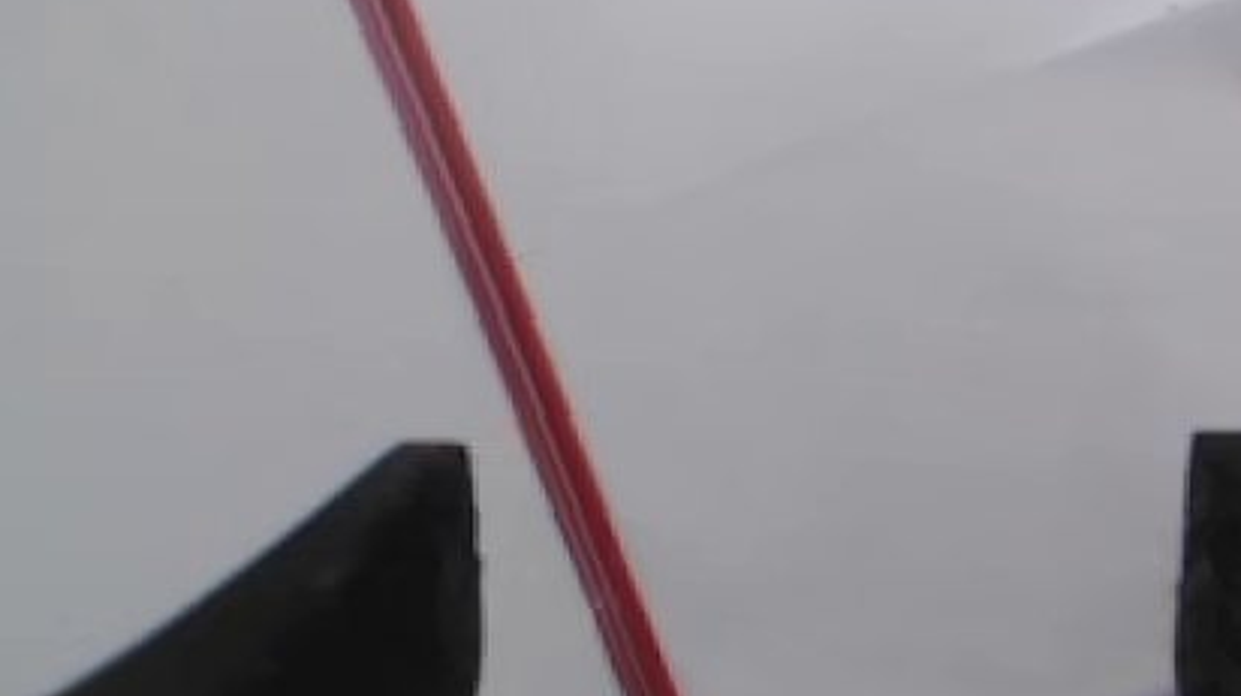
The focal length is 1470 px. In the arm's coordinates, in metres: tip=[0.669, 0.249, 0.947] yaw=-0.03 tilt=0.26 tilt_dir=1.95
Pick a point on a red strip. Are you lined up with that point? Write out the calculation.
Red strip: at (504, 335)
Spot straight below the gripper: (905, 227)
Error right in the image ≈ -0.081 m
Error up in the image ≈ -0.023 m
Image right, in the arm's axes = (cos(yaw), sin(yaw)) = (cos(-0.03), sin(-0.03)) = (1.000, -0.030)
Image up, in the arm's axes = (-sin(yaw), cos(yaw)) = (0.030, 1.000)
Move = error right × image right + error up × image up = -0.081 × (1.000, -0.030) + (-0.023) × (0.030, 1.000) = (-0.082, -0.021) m
Goal = tip + move = (0.669, 0.249) + (-0.082, -0.021) = (0.587, 0.228) m
Length of the move = √((-0.082)² + (-0.021)²) = 0.085 m
Lined up (within 0.02 m)? 0.085 ≥ 0.02, so no
